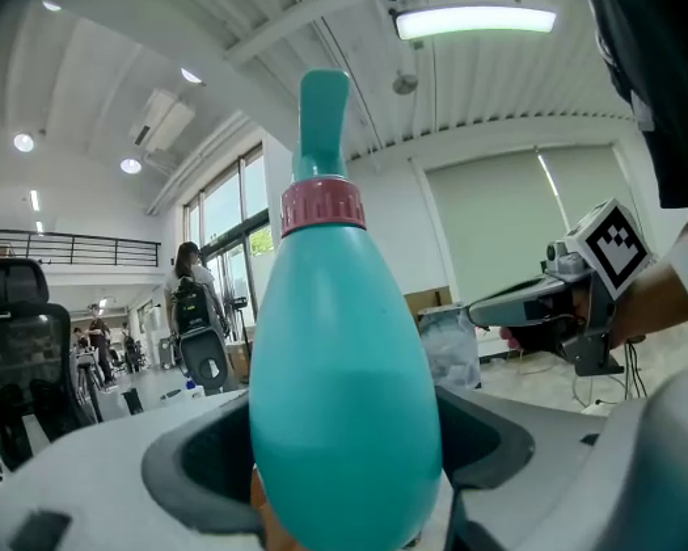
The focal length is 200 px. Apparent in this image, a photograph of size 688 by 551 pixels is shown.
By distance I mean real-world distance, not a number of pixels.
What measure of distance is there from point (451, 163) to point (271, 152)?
2.915 metres

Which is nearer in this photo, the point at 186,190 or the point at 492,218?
the point at 492,218

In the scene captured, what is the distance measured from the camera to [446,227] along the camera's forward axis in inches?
89.18

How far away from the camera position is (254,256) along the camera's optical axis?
3.674 meters

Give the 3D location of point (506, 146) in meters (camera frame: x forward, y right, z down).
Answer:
(1.899, 2.068, -1.718)

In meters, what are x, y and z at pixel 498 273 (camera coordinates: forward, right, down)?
(2.035, 1.863, -0.058)

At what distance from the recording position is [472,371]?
4.900ft

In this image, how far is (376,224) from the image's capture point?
2500mm

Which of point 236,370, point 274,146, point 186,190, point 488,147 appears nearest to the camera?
point 488,147

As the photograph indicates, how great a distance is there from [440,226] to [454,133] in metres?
1.315

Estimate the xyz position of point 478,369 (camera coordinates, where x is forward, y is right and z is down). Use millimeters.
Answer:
(1471, 1238, 834)

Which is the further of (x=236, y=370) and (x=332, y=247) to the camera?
(x=236, y=370)

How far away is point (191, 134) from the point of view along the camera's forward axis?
3.332 m

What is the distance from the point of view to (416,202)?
7.638 ft

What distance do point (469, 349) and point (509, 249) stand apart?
1.401 metres

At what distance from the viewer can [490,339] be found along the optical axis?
1.839 meters

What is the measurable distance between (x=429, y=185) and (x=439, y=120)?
2.722ft

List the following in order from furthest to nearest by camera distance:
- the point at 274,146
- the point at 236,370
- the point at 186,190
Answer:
the point at 186,190 → the point at 274,146 → the point at 236,370

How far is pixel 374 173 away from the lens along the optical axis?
2511 millimetres

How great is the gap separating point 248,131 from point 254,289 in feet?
10.467

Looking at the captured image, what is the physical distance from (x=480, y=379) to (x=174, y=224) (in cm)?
684.4

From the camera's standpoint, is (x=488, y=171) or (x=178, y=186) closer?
(x=488, y=171)

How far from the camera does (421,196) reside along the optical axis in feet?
7.565
